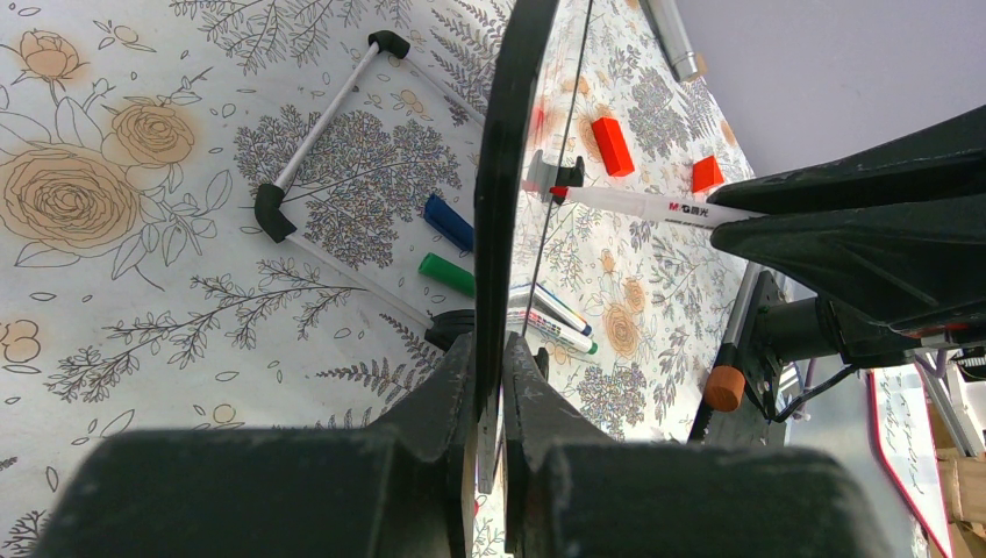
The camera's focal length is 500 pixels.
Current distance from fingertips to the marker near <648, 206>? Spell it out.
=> eighty-four millimetres
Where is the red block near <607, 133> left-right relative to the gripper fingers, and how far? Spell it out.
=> right ninety-nine millimetres
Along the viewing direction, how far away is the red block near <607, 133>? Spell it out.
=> four hundred thirty-one millimetres
